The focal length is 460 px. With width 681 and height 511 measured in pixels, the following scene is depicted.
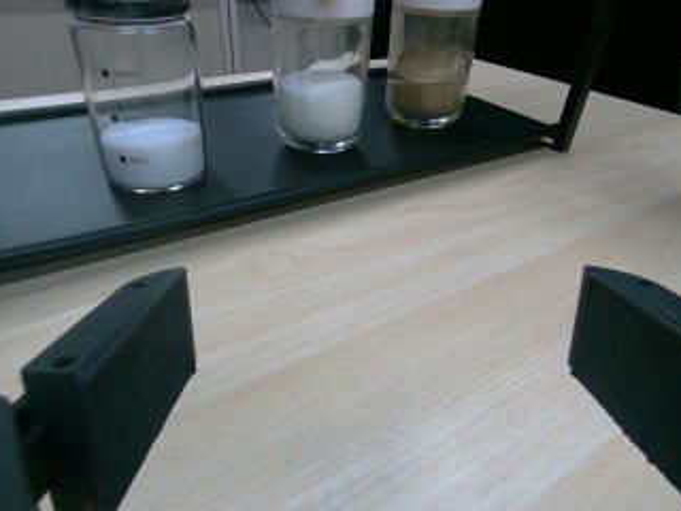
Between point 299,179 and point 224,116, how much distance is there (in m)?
0.122

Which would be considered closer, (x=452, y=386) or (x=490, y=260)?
(x=452, y=386)

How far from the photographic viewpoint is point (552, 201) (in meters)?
0.282

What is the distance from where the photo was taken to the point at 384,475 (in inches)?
5.24

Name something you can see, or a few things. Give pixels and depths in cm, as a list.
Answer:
- white-lidded jar (320, 73): 26.5 cm
- dark-lidded jar (141, 101): 22.1 cm

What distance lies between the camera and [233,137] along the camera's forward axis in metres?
0.321

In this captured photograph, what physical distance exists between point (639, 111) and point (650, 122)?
30 mm

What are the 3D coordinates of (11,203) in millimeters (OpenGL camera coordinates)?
(-167, 27, -234)

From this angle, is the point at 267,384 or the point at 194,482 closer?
the point at 194,482

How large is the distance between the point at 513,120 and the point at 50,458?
384mm

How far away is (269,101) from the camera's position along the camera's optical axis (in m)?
0.387

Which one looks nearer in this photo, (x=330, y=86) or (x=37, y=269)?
(x=37, y=269)

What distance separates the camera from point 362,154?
1.004ft

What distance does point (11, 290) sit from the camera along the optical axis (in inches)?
7.68

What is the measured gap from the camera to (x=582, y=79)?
1.059 ft

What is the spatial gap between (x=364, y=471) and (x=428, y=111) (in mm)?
262

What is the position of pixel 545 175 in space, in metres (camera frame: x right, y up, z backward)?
(0.139, 0.054, -0.312)

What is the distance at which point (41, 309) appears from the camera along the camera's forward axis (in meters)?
0.186
